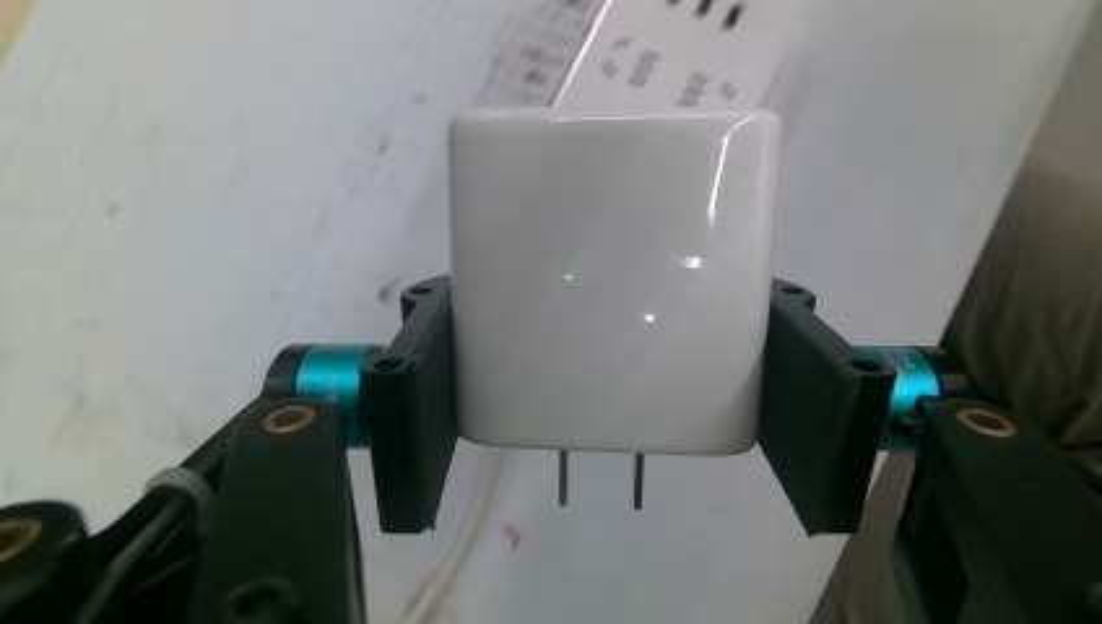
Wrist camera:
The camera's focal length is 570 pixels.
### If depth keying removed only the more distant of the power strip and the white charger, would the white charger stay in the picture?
yes

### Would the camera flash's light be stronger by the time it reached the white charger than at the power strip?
yes

